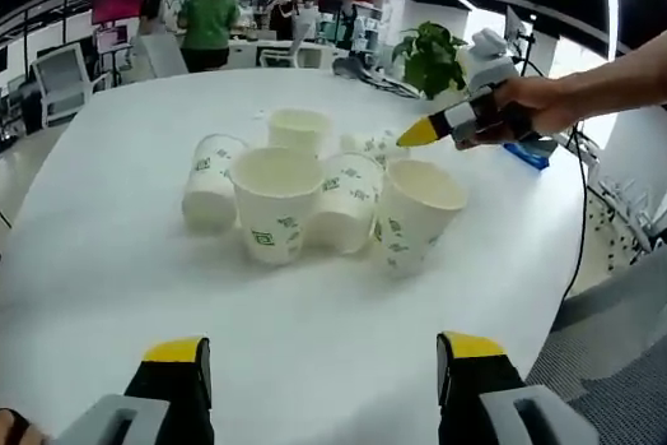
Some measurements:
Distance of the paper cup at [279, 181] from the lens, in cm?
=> It's about 22.2 cm away.
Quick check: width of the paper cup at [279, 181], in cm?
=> 5.6 cm wide.
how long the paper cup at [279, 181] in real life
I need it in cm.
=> I'd put the paper cup at [279, 181] at 9.6 cm.
